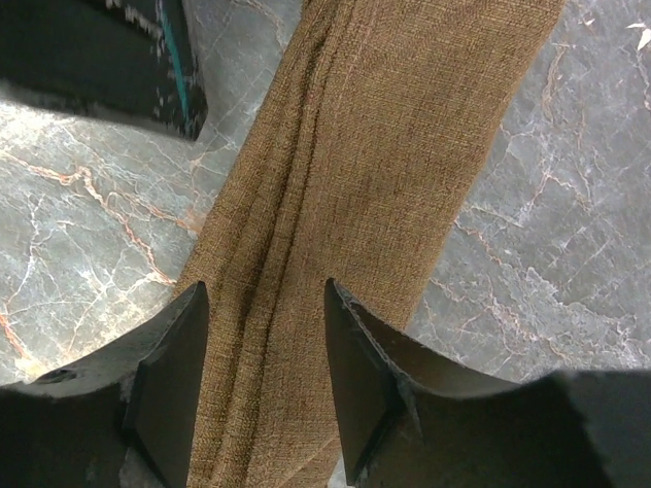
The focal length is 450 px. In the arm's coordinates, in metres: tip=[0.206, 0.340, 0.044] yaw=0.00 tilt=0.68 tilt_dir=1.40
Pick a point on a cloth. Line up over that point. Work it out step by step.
Cloth: pixel (405, 65)
Where the gripper would land: (261, 281)
Gap right in the picture ≈ 0.051 m
Gap up in the picture ≈ 0.075 m
Picture right, in the arm's axes = (cos(yaw), sin(yaw)) = (cos(0.00), sin(0.00)) = (1.000, 0.000)
Picture up, in the arm's axes = (-sin(yaw), cos(yaw)) = (0.000, 1.000)
Move = gap right × picture right + gap up × picture up = 0.051 × (1.000, 0.000) + 0.075 × (0.000, 1.000) = (0.051, 0.075) m
Goal = tip + move = (0.206, 0.340) + (0.051, 0.075) = (0.257, 0.415) m
Length of the move = √(0.051² + 0.075²) = 0.091 m
Already lined up (within 0.02 m)? 0.091 ≥ 0.02, so no
